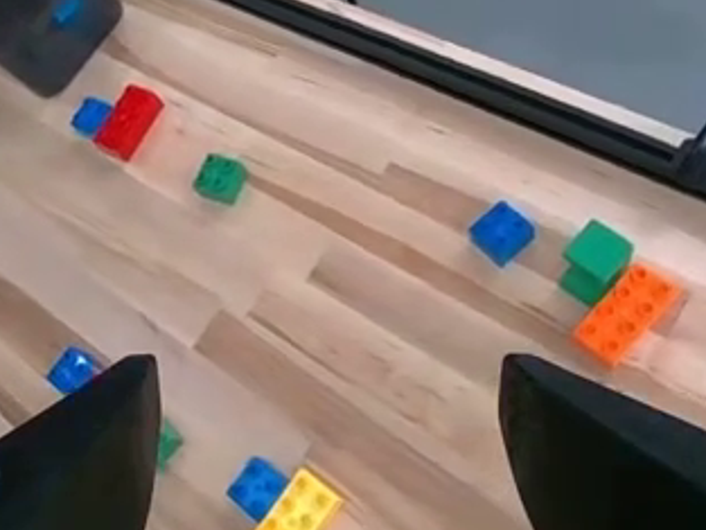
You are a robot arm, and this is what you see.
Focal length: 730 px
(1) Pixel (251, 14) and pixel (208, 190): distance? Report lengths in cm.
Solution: It's about 18.5 centimeters.
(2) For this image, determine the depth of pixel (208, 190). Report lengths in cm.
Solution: Close to 58.3 centimeters.
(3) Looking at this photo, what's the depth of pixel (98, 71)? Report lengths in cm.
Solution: I'd estimate 67.4 centimeters.
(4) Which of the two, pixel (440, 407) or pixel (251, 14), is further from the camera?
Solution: Pixel (251, 14) is further.
